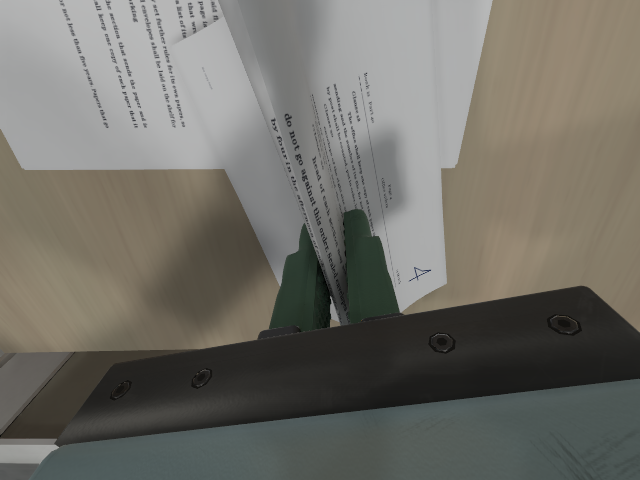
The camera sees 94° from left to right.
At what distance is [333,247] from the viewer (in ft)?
0.341

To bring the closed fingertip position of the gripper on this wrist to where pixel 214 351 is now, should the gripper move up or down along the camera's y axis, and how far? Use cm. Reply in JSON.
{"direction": "down", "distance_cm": 3.1}

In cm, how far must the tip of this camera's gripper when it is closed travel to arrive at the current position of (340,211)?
1.1

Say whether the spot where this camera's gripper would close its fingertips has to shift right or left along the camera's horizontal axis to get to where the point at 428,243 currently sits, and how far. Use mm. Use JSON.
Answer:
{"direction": "right", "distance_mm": 72}

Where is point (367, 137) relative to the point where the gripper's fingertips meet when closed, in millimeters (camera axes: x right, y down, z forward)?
(18, -52, 12)

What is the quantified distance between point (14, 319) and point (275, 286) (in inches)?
10.43

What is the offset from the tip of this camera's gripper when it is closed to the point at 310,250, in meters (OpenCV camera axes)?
(-0.013, 0.009, -0.030)

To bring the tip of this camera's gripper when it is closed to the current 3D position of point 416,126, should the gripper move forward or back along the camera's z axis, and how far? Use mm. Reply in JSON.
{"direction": "forward", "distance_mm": 26}

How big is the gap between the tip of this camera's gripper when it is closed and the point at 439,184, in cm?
9.4

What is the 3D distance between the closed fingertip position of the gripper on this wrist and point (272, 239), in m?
0.086

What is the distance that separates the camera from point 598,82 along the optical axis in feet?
0.555

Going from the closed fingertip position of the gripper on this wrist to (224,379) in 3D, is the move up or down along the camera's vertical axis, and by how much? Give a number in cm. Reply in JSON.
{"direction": "down", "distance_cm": 3.4}

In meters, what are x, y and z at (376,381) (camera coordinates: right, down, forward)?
(0.010, 0.025, 0.053)

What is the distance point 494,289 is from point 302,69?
238 mm

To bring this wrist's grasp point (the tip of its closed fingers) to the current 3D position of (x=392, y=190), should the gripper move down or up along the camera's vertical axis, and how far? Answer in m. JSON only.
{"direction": "up", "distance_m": 0.027}

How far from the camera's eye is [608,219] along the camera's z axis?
0.212 metres

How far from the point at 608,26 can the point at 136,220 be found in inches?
12.44

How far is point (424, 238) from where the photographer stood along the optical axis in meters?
0.218

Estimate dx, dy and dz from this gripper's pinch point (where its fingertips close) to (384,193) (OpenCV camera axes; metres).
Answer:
(0.031, -0.025, 0.033)

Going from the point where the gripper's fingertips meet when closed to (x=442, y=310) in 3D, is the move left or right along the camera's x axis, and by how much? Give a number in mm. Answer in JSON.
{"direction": "right", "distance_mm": 17}
